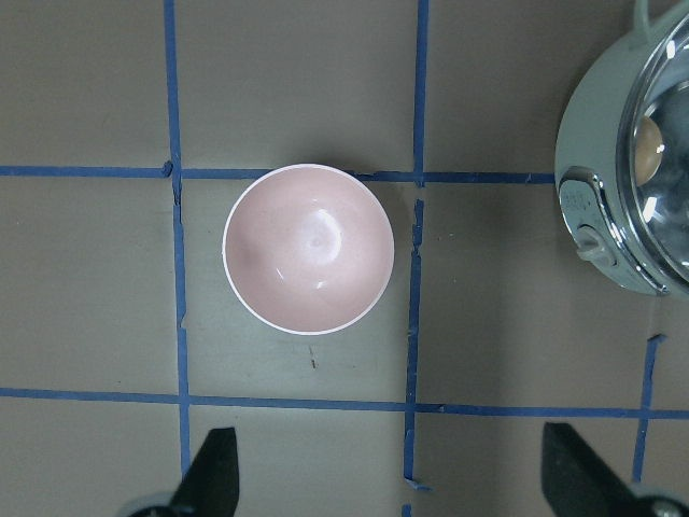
the lid offset above or below gripper aim (wrist camera) (centimetres) = up 11.8
gripper advance needed to reach the lid (centimetres) = 25.8
the lid side relative to gripper (left/right) = right
